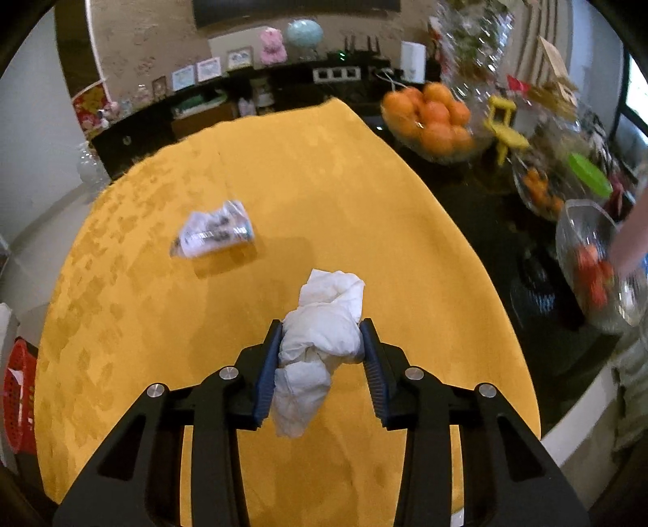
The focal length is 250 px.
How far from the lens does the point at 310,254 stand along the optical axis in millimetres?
223

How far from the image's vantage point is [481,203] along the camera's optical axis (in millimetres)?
272

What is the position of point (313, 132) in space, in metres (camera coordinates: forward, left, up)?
(0.391, 0.015, 0.233)

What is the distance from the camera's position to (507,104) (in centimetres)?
27.4

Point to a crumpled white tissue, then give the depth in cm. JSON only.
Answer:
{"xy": [324, 328], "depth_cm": 9.8}

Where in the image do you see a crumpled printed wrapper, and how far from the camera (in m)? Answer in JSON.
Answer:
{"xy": [214, 235], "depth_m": 0.212}

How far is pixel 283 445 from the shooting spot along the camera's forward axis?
12.9 centimetres

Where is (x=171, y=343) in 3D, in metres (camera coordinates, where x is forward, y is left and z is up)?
(0.175, 0.126, -0.064)

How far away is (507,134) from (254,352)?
1.532ft

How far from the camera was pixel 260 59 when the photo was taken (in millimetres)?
882

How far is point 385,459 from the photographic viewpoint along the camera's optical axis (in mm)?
119

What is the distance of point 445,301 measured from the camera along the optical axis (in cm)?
18.2

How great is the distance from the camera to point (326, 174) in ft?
0.986

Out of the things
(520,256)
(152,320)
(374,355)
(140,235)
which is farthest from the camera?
(140,235)

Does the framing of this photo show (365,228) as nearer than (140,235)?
Yes

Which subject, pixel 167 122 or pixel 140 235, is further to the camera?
pixel 167 122

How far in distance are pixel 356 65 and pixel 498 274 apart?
1.235m

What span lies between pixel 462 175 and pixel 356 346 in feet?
1.103

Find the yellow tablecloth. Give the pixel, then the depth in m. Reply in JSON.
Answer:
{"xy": [324, 194], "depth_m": 0.274}

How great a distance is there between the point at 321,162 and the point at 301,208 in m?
0.099
